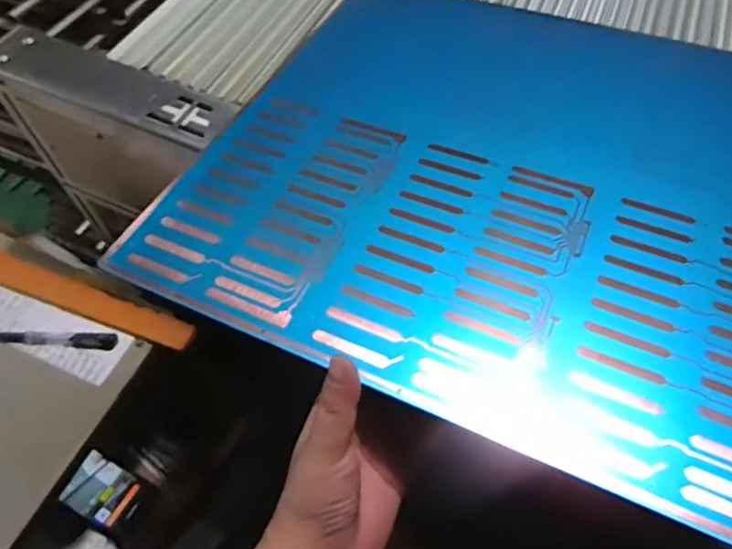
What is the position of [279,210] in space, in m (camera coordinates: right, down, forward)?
(-0.065, -0.049, 0.428)

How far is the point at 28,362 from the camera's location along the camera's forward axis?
64.0 centimetres

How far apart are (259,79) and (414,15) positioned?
6.67 inches

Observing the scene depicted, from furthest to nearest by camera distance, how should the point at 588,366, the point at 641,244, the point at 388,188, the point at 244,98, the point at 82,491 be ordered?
the point at 82,491 > the point at 244,98 > the point at 388,188 > the point at 641,244 > the point at 588,366

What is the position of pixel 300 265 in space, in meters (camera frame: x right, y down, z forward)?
(-0.046, -0.007, 0.400)

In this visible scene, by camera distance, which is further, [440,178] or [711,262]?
[440,178]

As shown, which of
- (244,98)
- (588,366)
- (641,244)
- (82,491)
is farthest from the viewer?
(82,491)

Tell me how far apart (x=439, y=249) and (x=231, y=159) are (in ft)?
0.63

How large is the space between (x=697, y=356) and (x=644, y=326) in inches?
1.34

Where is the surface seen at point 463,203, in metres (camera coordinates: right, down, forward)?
(0.074, -0.054, 0.415)

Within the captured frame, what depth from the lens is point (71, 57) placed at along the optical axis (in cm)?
53.0

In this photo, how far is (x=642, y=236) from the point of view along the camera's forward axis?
0.38 m

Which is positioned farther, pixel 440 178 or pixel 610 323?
pixel 440 178

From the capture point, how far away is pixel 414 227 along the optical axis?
406mm

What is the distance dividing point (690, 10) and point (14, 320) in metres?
0.86

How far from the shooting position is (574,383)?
332 mm

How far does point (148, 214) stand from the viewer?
1.451 feet

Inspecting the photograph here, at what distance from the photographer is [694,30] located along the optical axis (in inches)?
23.21

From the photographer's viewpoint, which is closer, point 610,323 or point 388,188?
point 610,323

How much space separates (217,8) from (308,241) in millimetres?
322

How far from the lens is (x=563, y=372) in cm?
33.5

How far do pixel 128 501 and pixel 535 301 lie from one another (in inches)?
24.73

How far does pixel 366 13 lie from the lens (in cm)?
55.6
